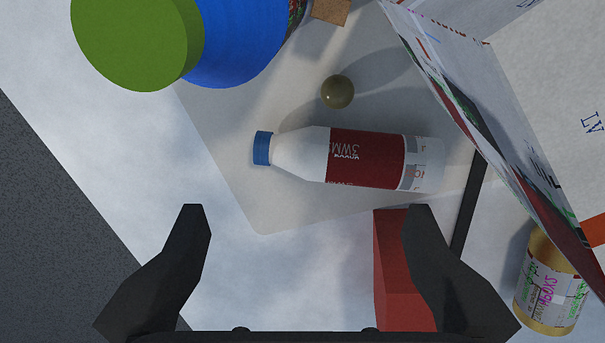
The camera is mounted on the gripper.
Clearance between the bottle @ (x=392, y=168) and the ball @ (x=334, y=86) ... 1.6 cm
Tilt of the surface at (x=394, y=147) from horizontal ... 56°
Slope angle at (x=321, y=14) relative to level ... 2°
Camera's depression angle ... 59°
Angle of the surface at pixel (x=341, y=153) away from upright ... 56°
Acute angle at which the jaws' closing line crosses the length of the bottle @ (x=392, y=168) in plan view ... 4°
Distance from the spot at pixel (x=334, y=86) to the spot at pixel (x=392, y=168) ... 7.8 cm
